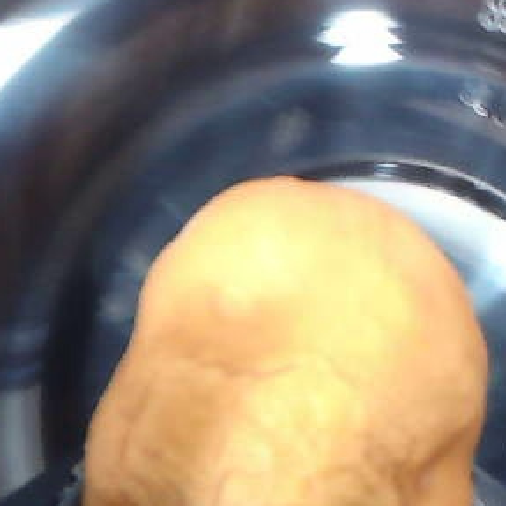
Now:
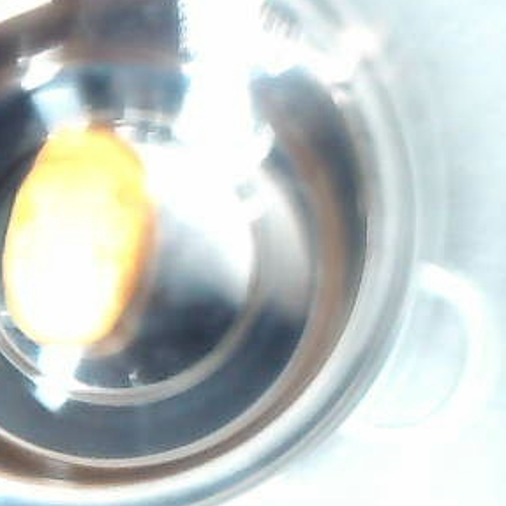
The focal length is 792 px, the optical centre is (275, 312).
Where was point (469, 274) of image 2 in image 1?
out of view
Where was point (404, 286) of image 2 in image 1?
out of view
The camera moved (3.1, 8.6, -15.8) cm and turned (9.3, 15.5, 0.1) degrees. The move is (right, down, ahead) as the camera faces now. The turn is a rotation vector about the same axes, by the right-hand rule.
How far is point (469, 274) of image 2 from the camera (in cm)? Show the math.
Same point in image 1: out of view, so can't triangulate
Estimated depth ≈ 42.4 cm
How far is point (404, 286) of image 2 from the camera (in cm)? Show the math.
Same point in image 1: out of view, so can't triangulate
Estimated depth ≈ 28.1 cm
